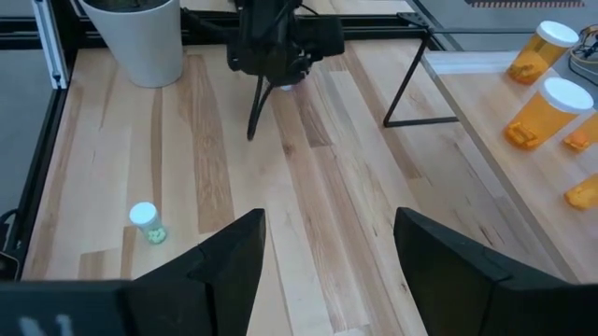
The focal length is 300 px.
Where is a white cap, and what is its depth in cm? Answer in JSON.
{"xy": [555, 33], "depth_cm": 35.9}
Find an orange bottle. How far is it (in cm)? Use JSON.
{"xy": [562, 99], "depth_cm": 28.0}
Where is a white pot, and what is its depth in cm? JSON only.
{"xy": [140, 34], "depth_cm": 42.1}
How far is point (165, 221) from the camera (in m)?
0.380
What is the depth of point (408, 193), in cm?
45.6
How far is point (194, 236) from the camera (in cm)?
37.5
